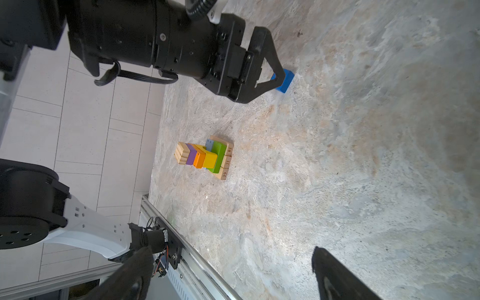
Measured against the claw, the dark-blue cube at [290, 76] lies right.
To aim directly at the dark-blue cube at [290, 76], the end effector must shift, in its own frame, up.
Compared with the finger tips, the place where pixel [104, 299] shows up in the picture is lower.
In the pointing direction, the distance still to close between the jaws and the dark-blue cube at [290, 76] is 9 in.
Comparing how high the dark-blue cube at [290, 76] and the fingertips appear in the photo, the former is higher.
